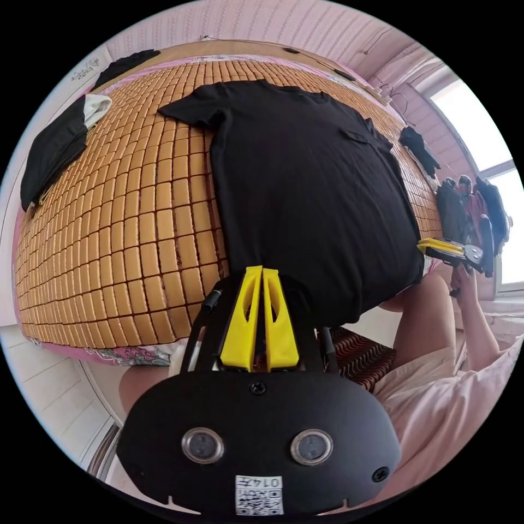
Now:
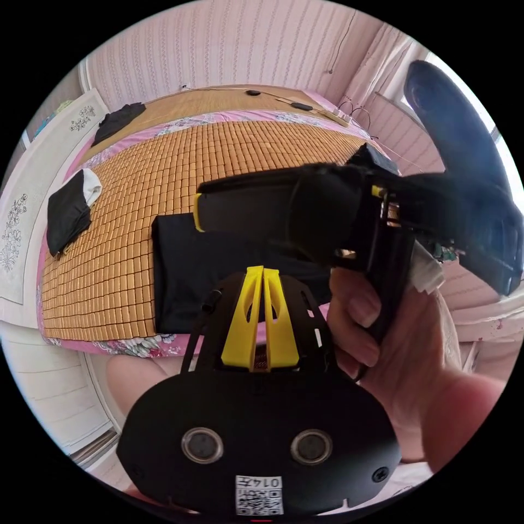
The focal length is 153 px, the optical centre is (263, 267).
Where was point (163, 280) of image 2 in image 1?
[251, 221]
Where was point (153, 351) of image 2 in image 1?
hidden
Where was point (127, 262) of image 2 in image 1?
[157, 188]
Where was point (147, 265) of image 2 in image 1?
[205, 192]
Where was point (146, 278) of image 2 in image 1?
[203, 217]
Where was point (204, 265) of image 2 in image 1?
[317, 205]
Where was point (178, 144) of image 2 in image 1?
[226, 69]
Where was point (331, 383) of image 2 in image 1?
on the gripper
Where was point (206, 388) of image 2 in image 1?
on the gripper
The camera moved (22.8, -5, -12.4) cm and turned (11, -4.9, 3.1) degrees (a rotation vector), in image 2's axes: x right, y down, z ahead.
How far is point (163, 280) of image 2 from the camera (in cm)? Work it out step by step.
Match in image 1: (251, 221)
Lens distortion: too large to triangulate
Depth by eye ≈ 30.6 cm
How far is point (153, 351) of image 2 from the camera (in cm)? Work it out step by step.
Match in image 1: hidden, so can't triangulate
Depth by eye ≈ 28.6 cm
